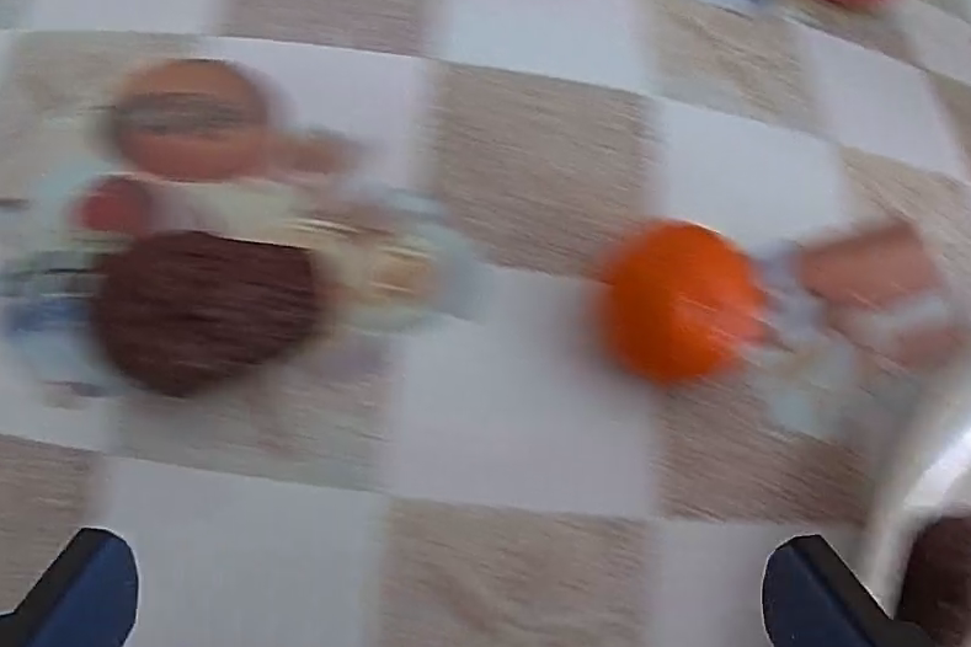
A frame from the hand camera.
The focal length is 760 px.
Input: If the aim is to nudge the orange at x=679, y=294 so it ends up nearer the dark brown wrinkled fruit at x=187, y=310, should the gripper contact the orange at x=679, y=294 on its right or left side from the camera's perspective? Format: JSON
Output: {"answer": "right"}
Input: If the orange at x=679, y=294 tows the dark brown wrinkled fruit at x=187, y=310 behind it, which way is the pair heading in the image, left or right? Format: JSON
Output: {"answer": "right"}
